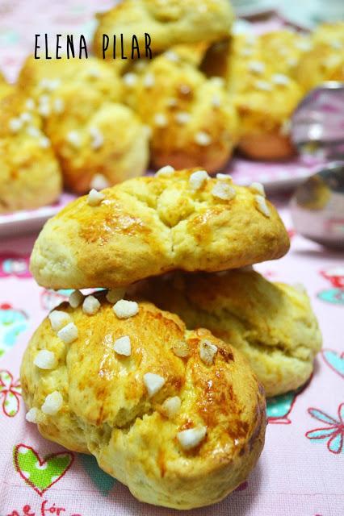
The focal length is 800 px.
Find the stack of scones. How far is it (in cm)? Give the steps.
Location: (166, 332)
Endpoints: (157, 504), (174, 170)
Size in the image = √((174 - 157)² + (504 - 170)²) = 334 px
Physical size ≈ 10.6 cm
Depth = focal length · physical size / size in the image = 800 · 10.6 / 334 = 25.4 cm
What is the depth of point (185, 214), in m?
0.263
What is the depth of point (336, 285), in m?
0.357
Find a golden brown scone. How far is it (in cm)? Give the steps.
Location: (157, 232)
Endpoints: (33, 249), (278, 215)
Size in the image = √((278 - 33)² + (249 - 215)²) = 247 px
Physical size ≈ 8.0 cm
Depth = focal length · physical size / size in the image = 800 · 8.0 / 247 = 25.9 cm
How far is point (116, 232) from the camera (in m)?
0.253
